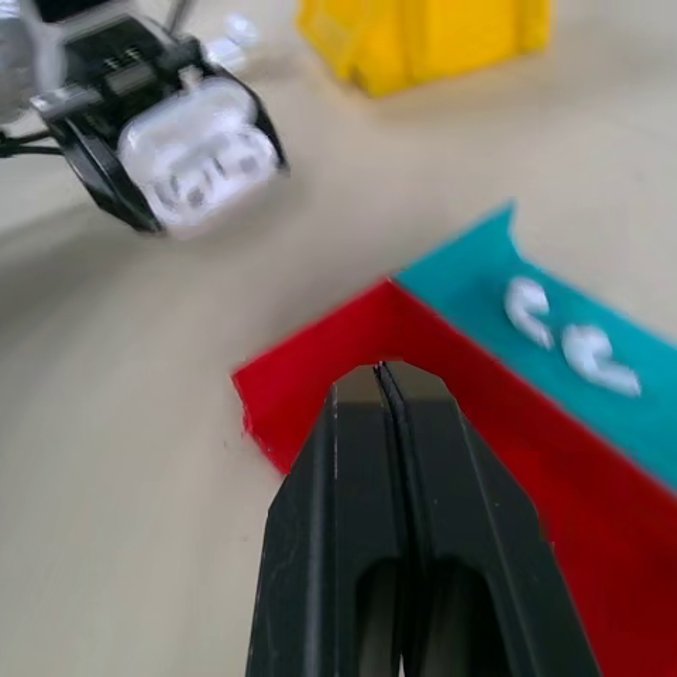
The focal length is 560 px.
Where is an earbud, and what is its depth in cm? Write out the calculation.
Position in the image: (586, 342)
Opposite edges: (570, 326), (621, 394)
Size in the image = sqrt((621 - 570)^2 + (394 - 326)^2) = 85 px
Real size ≈ 3.6 cm
Distance from the camera = focal length * real size / size in the image = 560 * 3.6 / 85 = 23.7 cm
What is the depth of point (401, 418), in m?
0.073
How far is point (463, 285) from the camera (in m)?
0.254
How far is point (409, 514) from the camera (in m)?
0.061
